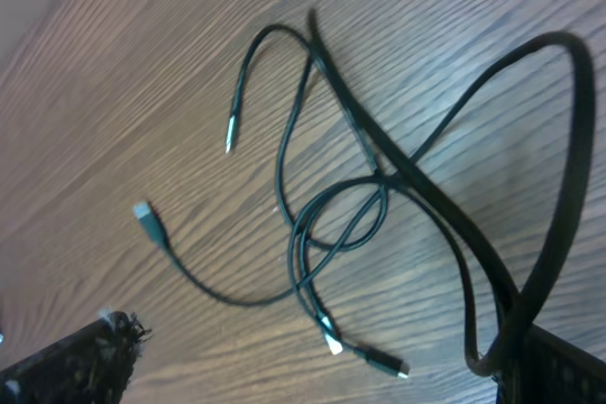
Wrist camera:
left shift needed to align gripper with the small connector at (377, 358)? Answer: no
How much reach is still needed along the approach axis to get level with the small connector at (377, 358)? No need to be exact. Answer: ~12 cm
